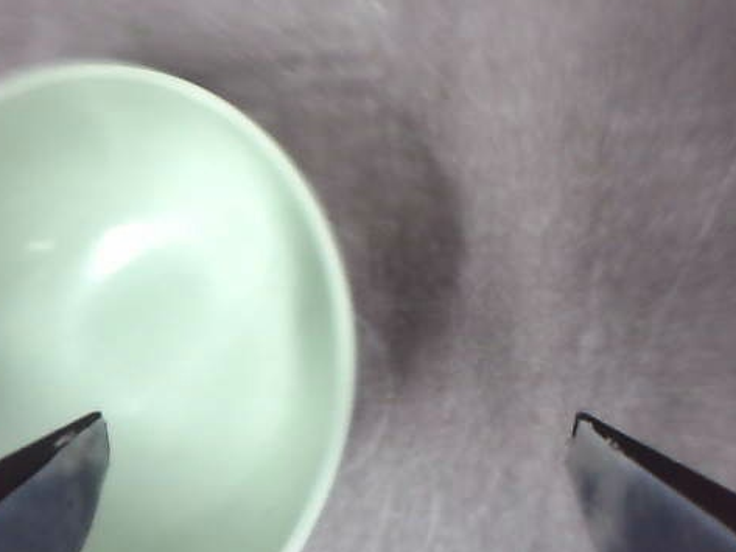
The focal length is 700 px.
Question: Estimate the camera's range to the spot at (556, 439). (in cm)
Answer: 17.9 cm

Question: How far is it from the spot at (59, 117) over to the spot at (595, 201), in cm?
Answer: 13.5 cm

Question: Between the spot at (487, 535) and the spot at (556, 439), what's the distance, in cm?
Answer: 3.0 cm

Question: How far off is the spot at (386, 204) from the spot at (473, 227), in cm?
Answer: 2.5 cm

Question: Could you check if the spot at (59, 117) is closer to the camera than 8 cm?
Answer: No

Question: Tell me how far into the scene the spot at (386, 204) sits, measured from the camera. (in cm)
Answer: 19.7 cm

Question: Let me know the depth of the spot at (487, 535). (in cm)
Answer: 17.9 cm

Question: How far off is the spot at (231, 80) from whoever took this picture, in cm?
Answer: 21.3 cm

